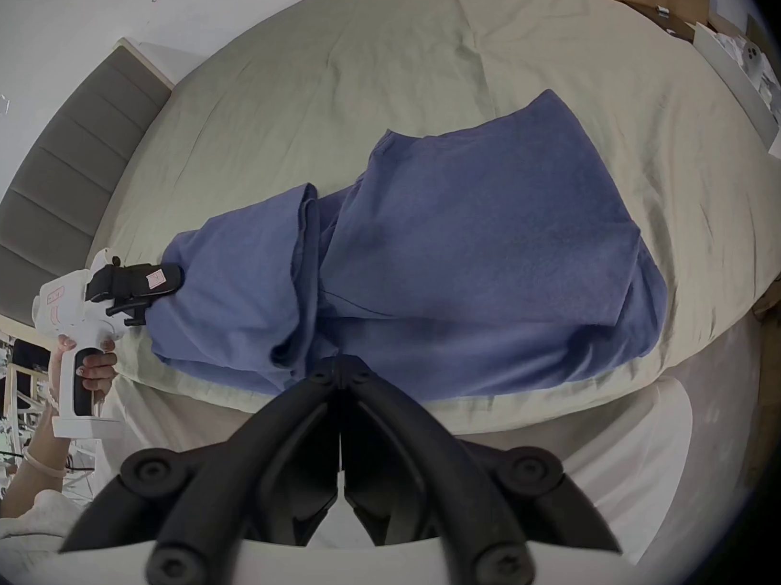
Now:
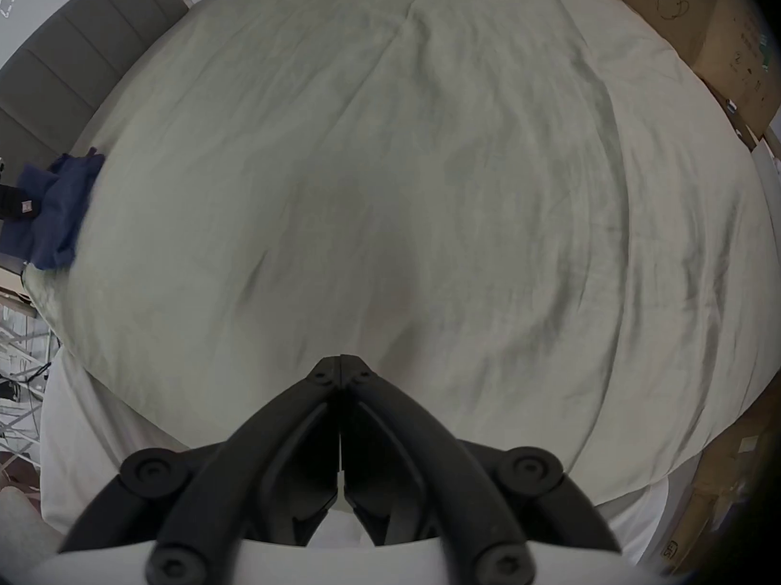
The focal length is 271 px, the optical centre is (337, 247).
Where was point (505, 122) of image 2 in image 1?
[392, 124]
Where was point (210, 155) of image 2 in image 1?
[209, 207]
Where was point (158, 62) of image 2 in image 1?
[156, 145]
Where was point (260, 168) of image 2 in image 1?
[241, 206]
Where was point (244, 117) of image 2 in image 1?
[227, 175]
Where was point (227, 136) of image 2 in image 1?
[218, 191]
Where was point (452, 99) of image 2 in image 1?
[354, 122]
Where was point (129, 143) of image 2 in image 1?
[149, 212]
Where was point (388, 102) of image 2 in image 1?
[313, 139]
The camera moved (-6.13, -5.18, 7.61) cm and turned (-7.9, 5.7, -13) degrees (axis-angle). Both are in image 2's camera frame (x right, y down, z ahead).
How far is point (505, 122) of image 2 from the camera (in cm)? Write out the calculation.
Same point in image 1: (392, 124)
Lens distortion: too large to triangulate
Depth by eye ≈ 15.8 cm
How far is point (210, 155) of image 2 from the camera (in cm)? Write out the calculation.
Same point in image 1: (209, 207)
Lens distortion: too large to triangulate
Depth by eye ≈ 22.3 cm
